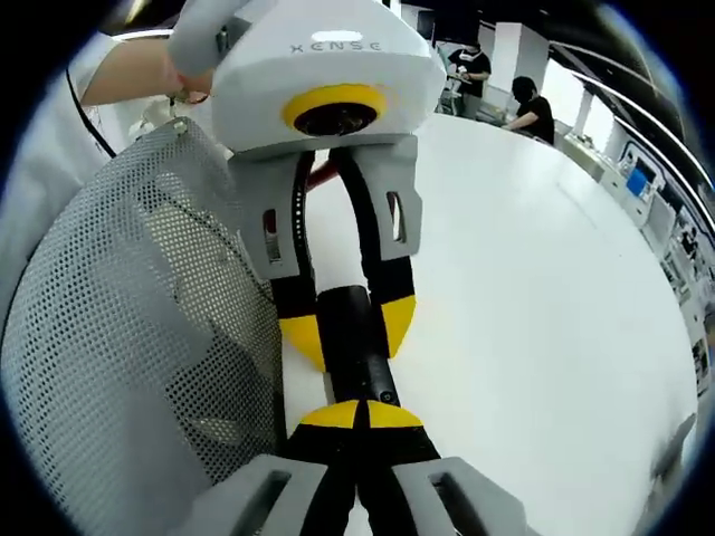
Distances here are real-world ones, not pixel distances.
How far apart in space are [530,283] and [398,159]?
0.629ft

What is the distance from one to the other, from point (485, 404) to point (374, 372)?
0.084 metres

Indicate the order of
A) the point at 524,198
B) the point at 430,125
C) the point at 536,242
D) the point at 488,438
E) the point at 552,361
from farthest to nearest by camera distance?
the point at 430,125 > the point at 524,198 > the point at 536,242 > the point at 552,361 > the point at 488,438

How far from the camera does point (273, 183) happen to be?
9.2cm

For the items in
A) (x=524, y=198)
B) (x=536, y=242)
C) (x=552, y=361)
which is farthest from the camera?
(x=524, y=198)

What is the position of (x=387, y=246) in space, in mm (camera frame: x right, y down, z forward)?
(14, -19, 117)

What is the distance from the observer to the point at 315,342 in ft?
0.419

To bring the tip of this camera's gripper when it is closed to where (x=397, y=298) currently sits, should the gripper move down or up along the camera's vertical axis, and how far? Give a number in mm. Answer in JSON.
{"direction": "up", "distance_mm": 47}

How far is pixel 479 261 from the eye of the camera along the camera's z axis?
20.7 cm

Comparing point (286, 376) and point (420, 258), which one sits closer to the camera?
point (286, 376)

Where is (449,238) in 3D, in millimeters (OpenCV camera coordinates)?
(92, -47, 224)

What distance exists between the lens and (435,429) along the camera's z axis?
123mm

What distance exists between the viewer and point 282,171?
0.090 meters

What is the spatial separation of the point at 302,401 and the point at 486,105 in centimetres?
302.6

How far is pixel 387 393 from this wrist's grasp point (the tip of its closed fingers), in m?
0.011

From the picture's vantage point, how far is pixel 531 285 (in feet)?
0.631

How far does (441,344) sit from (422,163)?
0.971ft

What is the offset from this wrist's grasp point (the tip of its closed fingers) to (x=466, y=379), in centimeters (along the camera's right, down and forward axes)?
(6.4, 1.1, 1.5)

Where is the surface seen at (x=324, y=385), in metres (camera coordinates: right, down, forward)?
(-0.022, 0.066, 0.141)

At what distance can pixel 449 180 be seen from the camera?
0.991 ft

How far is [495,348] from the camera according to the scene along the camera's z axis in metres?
0.155

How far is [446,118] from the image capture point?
57.9 cm

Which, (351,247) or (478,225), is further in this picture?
(478,225)

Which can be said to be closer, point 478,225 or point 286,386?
point 286,386

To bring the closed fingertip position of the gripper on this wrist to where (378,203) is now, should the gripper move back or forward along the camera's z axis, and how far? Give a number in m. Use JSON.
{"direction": "back", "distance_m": 0.020}

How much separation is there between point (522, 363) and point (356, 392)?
13.3 cm

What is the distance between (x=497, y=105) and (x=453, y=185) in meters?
2.780
